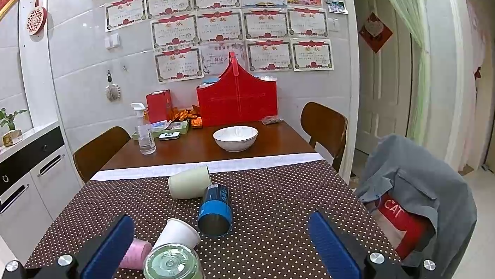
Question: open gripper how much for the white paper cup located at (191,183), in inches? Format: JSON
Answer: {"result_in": 2.8}

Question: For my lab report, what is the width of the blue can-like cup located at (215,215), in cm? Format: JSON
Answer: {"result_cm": 6.2}

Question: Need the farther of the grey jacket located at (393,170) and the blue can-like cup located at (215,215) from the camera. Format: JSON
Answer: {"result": "grey jacket"}

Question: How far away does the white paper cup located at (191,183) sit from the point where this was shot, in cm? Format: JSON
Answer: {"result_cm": 52.8}

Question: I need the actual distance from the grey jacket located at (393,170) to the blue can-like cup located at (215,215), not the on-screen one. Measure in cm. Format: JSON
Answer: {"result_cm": 57.8}

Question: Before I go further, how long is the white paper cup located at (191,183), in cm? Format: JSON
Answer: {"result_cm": 10.6}

